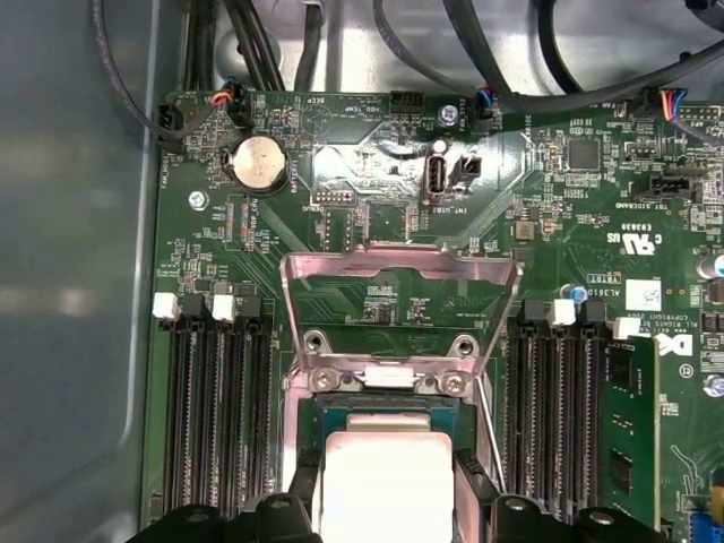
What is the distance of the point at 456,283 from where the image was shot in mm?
167

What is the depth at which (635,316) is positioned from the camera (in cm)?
16.5

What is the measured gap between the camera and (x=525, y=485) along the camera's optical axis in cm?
16.0

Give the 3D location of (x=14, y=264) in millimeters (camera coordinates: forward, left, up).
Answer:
(106, 84, 3)

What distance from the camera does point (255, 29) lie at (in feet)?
0.605

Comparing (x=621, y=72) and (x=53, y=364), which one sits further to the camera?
(x=621, y=72)

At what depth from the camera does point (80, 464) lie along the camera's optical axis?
0.134m

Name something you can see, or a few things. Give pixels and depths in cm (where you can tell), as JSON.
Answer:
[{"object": "cpu cover", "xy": [395, 264]}, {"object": "green module", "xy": [628, 430], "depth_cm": 14.3}]

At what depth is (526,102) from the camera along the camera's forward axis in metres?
0.159

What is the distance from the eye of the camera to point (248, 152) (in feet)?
0.545

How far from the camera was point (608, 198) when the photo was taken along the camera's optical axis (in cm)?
16.8

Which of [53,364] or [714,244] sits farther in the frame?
[714,244]

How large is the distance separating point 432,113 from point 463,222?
0.143 ft

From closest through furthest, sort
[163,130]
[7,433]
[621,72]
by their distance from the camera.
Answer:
[7,433] < [163,130] < [621,72]

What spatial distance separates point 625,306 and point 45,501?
196 millimetres

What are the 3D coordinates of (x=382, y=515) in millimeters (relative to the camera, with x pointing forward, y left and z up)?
(143, -7, -77)

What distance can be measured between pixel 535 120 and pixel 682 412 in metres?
0.122

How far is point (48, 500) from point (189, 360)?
0.057 meters
